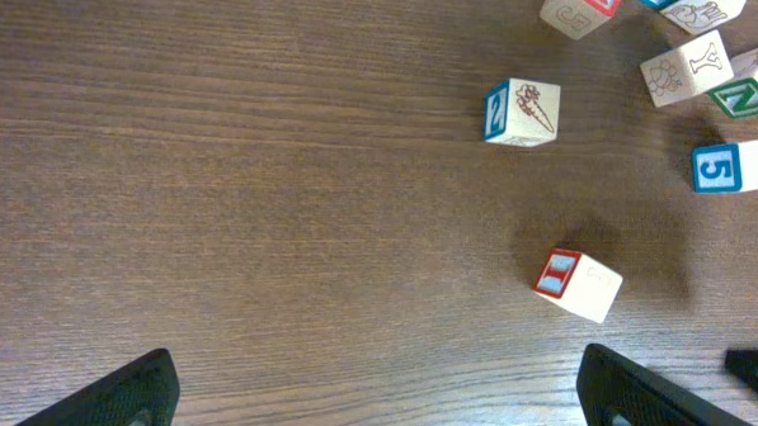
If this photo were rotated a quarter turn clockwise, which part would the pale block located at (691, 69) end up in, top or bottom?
Bottom
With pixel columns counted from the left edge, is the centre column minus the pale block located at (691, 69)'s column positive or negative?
Negative
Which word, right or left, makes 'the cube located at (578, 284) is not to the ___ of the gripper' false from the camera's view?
Right
